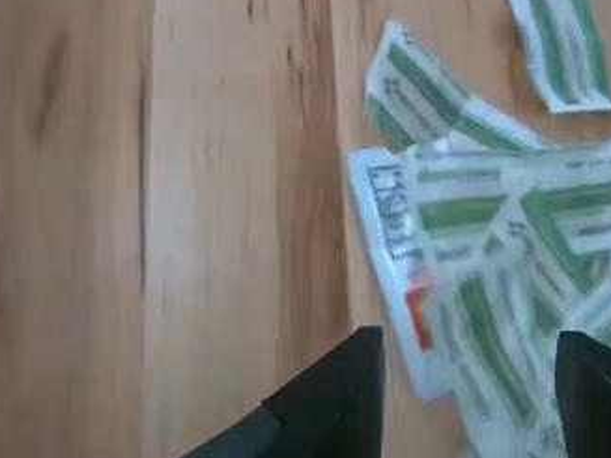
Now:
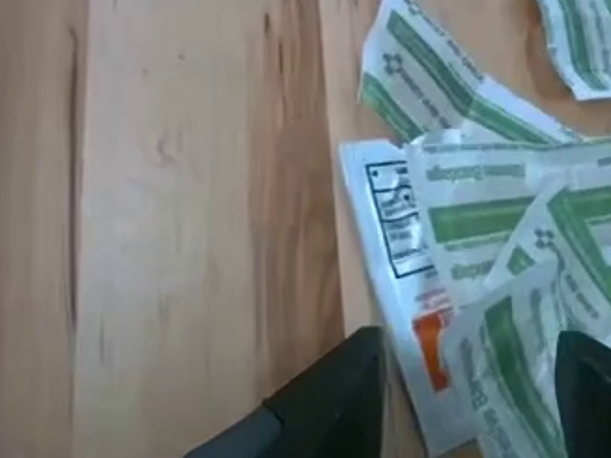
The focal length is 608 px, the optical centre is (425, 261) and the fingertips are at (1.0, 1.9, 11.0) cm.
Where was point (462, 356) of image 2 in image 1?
[442, 320]
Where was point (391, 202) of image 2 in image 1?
[388, 199]
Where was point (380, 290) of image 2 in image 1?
[378, 269]
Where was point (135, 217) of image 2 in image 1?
[187, 207]
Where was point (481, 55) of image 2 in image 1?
[467, 76]
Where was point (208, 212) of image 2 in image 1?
[243, 205]
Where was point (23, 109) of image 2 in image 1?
[105, 124]
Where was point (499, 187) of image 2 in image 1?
[478, 187]
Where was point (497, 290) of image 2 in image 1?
[474, 270]
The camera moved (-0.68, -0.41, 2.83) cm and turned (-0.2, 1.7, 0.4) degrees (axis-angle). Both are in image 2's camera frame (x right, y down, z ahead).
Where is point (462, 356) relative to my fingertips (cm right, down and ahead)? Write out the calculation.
Match in image 1: (442, 320)
Lens distortion: small
Corrected for the turn = (442, 320) rotated by (0.2, -1.7, -0.4) degrees = (424, 318)
Shift in x = 424 - 462 = -38 px
Pixels from centre = 424 - 425 = -1 px
Depth = (focal length · move right - pixels from centre · move ahead) / shift = (608 · (-0.68) - (-1) · 2.83) / (-38) = (-413.44 - (-2.83)) / (-38) = -410.61 / (-38) = 10.8 cm
Right of the camera = (x - centre x) · depth / focal length = (462 - 425) · 10.8 / 608 = 0.7 cm
Down from the camera = (y - centre y) · depth / focal length = (356 - 261) · 10.8 / 608 = 1.7 cm
Offset = (right, down, depth) - fingertips = (0.7, 1.7, 10.8) - (1.0, 1.9, 11.0) = (-0.3, -0.2, -0.2) cm
If I closed now, would that point be between the fingertips? yes
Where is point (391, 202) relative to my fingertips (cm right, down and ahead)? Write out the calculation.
Match in image 1: (388, 199)
Lens distortion: small
Corrected for the turn = (388, 199) rotated by (0.2, -1.7, -0.4) degrees = (369, 197)
Shift in x = 369 - 391 = -22 px
Pixels from centre = 369 - 425 = -56 px
Depth = (focal length · move right - pixels from centre · move ahead) / shift = (608 · (-0.68) - (-56) · 2.83) / (-22) = (-413.44 - (-158.48)) / (-22) = -254.96 / (-22) = 11.6 cm
Right of the camera = (x - centre x) · depth / focal length = (391 - 425) · 11.6 / 608 = -0.6 cm
Down from the camera = (y - centre y) · depth / focal length = (202 - 261) · 11.6 / 608 = -1.1 cm
Offset = (right, down, depth) - fingertips = (-0.6, -1.1, 11.6) - (1.0, 1.9, 11.0) = (-1.6, -3.0, 0.6) cm
If I closed now, would that point be between the fingertips? no
